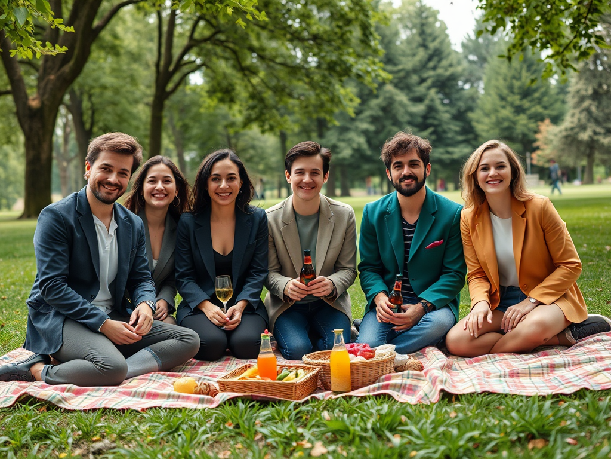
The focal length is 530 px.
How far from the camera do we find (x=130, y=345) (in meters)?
4.75

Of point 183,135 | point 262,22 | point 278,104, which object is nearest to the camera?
point 262,22

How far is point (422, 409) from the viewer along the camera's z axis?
3.43 m

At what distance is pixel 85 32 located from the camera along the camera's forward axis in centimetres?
1658

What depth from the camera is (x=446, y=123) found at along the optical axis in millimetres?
47969

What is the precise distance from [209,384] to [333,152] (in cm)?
4245

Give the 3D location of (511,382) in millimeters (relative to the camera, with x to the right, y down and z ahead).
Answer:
(1499, 1116, 3898)

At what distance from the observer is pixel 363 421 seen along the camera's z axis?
322 cm

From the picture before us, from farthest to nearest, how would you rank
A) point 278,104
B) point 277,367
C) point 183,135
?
point 183,135, point 278,104, point 277,367

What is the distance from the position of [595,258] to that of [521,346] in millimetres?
4990

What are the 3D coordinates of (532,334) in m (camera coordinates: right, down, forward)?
(1.95, 0.90, 4.59)

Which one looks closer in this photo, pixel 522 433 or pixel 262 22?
pixel 522 433

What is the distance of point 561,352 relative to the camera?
4551 millimetres

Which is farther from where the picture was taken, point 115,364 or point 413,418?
point 115,364

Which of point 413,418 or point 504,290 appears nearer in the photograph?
point 413,418

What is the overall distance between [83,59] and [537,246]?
1630 centimetres

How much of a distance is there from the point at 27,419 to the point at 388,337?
9.99 feet

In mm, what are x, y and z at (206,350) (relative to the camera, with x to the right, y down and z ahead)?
(-935, 1144, 5059)

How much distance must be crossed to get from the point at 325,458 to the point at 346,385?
1.05m

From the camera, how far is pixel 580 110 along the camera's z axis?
40031mm

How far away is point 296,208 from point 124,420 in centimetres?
263

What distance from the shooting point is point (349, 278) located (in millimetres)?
5270

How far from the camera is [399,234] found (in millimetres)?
5164
